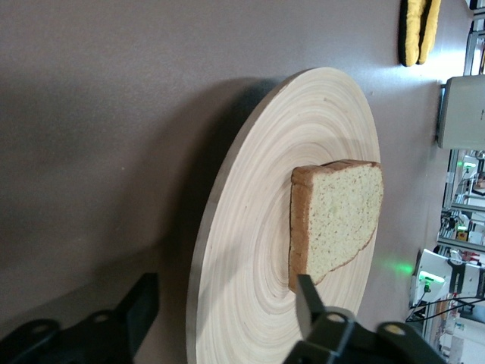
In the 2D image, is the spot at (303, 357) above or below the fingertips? below
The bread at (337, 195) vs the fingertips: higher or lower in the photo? higher
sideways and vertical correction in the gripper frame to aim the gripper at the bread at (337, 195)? right by 9.6 centimetres, up by 4.3 centimetres
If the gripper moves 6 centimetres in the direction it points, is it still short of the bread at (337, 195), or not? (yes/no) yes
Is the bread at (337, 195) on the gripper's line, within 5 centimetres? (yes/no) no
